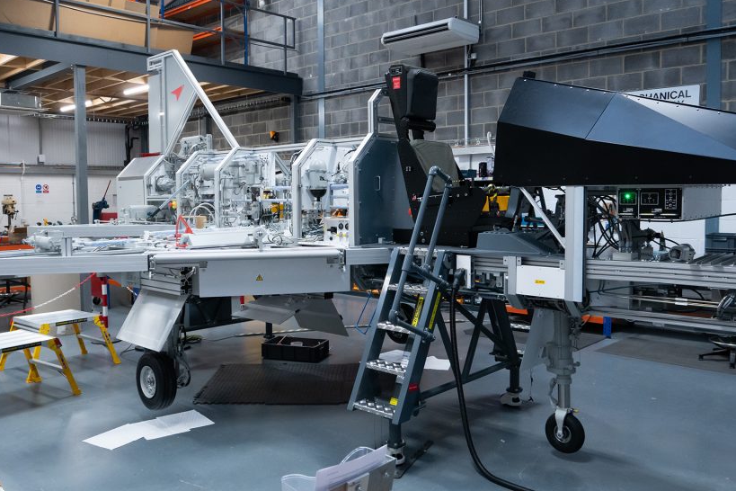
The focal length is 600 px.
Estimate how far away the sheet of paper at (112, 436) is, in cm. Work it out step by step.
Endpoints: (85, 443), (140, 422)
True size ≈ 36.8 cm
Size in pixels = √((140 - 85)² + (443 - 422)²) = 59 px
Depth = focal length × true size / size in pixels = 600 × 36.8 / 59 = 374.2 cm
